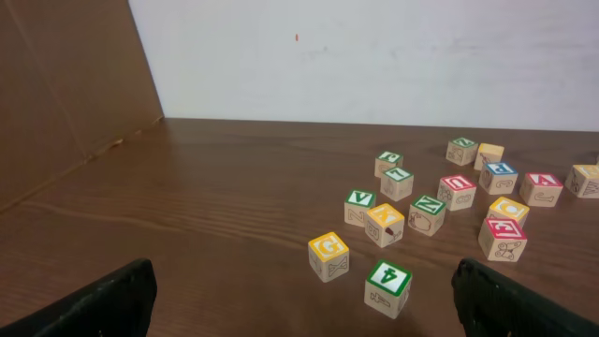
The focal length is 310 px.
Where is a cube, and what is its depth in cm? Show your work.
Pixel: (502, 238)
Edge pixels: (501, 260), (503, 219)
Size in pixels = sqrt((503 - 501)^2 + (260 - 219)^2) = 41 px
Actual size: about 4.0 cm
Depth = focal length * actual size / size in pixels = 310 * 4.0 / 41 = 30.2 cm
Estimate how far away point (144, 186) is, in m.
0.470
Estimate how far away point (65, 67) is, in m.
0.508
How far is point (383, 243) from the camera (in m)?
0.323
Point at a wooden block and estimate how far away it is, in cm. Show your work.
Pixel: (387, 285)
Edge pixels: (377, 309), (398, 267)
Size in pixels = sqrt((398 - 377)^2 + (309 - 267)^2) = 47 px
Actual size: about 4.0 cm
Depth = focal length * actual size / size in pixels = 310 * 4.0 / 47 = 26.4 cm
